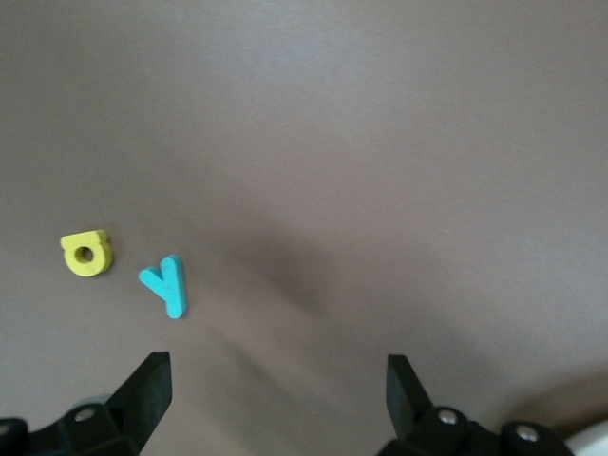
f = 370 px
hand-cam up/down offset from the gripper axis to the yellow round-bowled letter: Up 1.6 inches.
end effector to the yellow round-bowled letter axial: 2.1 inches.
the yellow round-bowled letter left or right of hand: Left.
